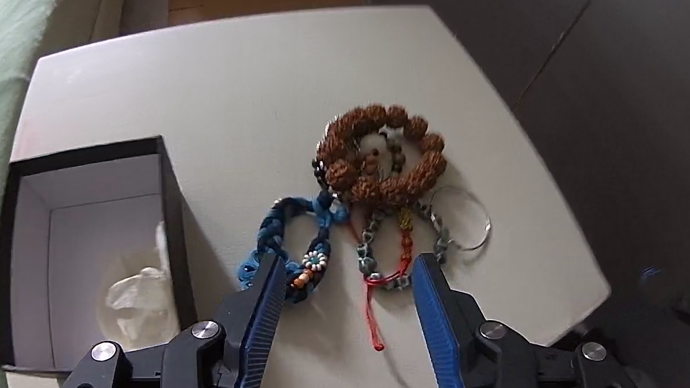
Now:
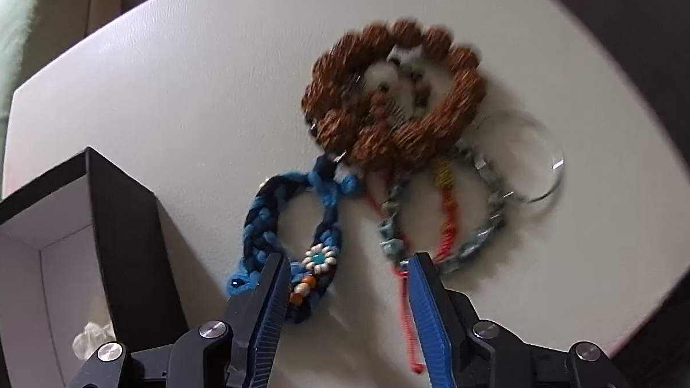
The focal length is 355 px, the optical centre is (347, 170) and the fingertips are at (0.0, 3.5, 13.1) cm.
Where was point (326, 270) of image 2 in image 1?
[319, 269]
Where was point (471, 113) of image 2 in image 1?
[432, 182]
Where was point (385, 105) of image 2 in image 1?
[375, 164]
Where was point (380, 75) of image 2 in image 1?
[374, 143]
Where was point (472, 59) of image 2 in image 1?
[440, 144]
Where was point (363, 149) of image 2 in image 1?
[359, 191]
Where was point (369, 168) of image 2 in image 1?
[354, 206]
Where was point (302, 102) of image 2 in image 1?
[320, 149]
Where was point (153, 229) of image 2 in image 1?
[178, 214]
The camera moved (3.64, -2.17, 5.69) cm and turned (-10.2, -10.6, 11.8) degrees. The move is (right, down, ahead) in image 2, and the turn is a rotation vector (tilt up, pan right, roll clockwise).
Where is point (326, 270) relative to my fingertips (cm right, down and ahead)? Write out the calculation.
In image 1: (319, 269)
Lens distortion: small
Corrected for the turn = (319, 269) rotated by (10.2, 10.6, -11.8) degrees = (398, 201)
Parallax in x = 398 − 326 = 72 px
Pixels from centre = 398 − 347 = 51 px
Depth = (focal length × move right − pixels from centre × move ahead) ÷ parallax = (355 × 3.64 − 51 × 5.69) ÷ 72 = (1292.2 − 290.19) ÷ 72 = 1002.01 ÷ 72 = 13.9 cm
Right of the camera = (x − centre x) × depth ÷ focal length = (326 − 347) × 13.9 ÷ 355 = -0.8 cm
Down from the camera = (y − centre y) × depth ÷ focal length = (270 − 170) × 13.9 ÷ 355 = 3.9 cm
From the fingertips = (right, down, depth) − fingertips = (-0.8, 3.9, 13.9) − (0.0, 3.5, 13.1) = (-0.8, 0.4, 0.8) cm
Is that point where the fingertips would close? maybe
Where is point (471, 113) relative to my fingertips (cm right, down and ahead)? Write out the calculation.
In image 1: (432, 182)
Lens distortion: too large to triangulate
Depth ≈ 16.0 cm
Right of the camera ≈ 5.9 cm
Down from the camera ≈ -2.7 cm
From the fingertips = (right, down, depth) − fingertips = (5.9, -2.7, 16.0) − (0.0, 3.5, 13.1) = (5.9, -6.2, 2.9) cm
Is that point where the fingertips would close? no
